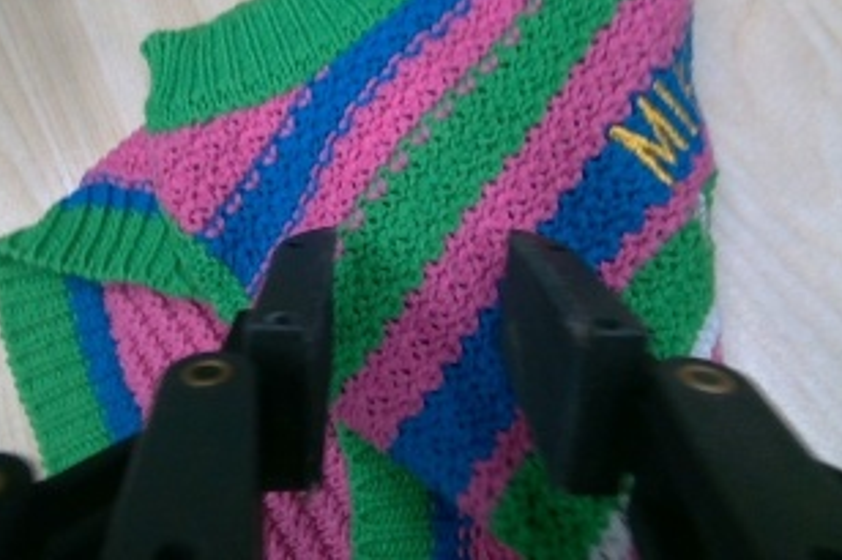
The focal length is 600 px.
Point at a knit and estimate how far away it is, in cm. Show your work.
Pixel: (436, 102)
Opposite edges: (20, 230), (706, 230)
Apparent span = 706 - 20 = 686 px
Physical span ≈ 13.6 cm
Depth = focal length · physical span / apparent span = 600 · 13.6 / 686 = 11.9 cm
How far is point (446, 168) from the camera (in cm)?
11.0
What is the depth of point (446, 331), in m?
0.100
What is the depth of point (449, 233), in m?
0.105
